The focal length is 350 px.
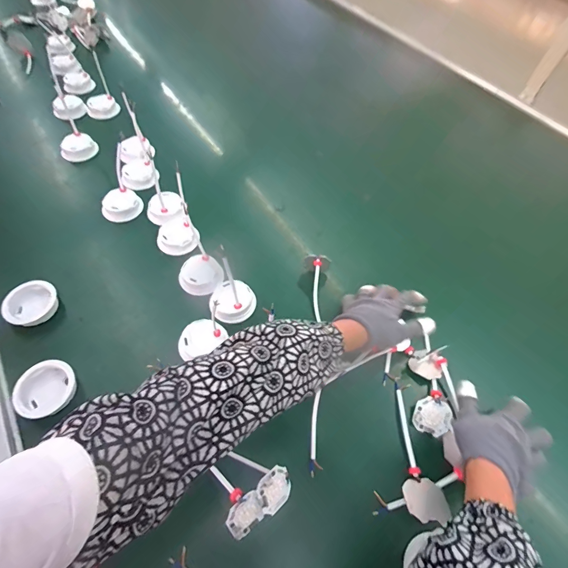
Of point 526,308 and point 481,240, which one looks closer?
point 526,308

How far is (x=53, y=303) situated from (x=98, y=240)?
0.543 feet

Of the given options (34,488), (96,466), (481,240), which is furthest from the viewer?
(481,240)

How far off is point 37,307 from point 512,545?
0.612 metres

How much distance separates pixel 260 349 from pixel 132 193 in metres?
0.475

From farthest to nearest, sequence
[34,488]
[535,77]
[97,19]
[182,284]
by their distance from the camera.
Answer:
[97,19]
[535,77]
[182,284]
[34,488]

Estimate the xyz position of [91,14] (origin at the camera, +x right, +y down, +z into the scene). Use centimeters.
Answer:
(-58.0, -81.0, 103.9)

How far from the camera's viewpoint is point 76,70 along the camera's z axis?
3.022ft

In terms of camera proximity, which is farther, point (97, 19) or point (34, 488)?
point (97, 19)

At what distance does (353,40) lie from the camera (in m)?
1.847

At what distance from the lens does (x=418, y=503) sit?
0.408 meters

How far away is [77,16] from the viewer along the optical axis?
102.2cm

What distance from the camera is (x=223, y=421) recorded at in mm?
287

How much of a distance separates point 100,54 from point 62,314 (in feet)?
2.655

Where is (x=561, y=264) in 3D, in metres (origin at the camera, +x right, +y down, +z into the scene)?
(0.459, -0.033, 0.571)

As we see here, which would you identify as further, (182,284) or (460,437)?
(182,284)

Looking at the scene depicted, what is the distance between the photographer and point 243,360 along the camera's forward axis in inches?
12.55

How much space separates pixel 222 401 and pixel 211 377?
0.023 m

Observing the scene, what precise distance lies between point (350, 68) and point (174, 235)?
189.4cm

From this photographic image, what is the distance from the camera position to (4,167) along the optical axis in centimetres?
82.9

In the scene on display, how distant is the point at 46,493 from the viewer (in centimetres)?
20.0

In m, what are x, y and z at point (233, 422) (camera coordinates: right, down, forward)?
(-0.042, 0.113, 0.283)

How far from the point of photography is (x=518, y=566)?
24.3 centimetres
